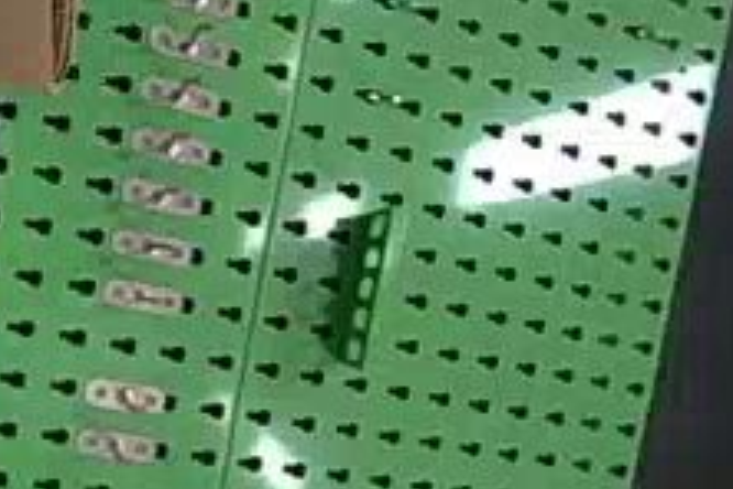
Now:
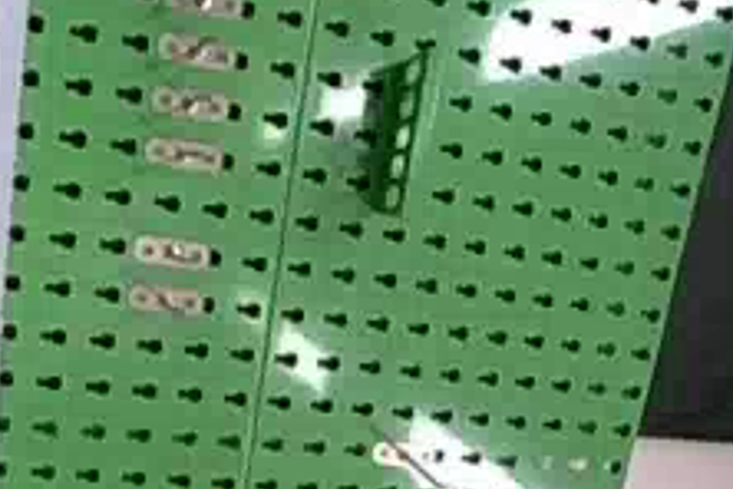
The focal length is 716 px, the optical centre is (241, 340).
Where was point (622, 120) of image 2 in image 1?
[585, 277]
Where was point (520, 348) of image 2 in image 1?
out of view
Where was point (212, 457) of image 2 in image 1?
out of view
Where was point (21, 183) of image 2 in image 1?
out of view
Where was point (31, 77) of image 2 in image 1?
out of view
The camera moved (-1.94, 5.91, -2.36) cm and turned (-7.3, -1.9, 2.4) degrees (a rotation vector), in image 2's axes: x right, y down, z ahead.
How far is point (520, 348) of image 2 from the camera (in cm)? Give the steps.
Match in image 1: out of view, so can't triangulate
Estimated depth ≈ 82.5 cm
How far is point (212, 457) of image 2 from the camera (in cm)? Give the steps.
Match in image 1: out of view, so can't triangulate
Estimated depth ≈ 79.1 cm
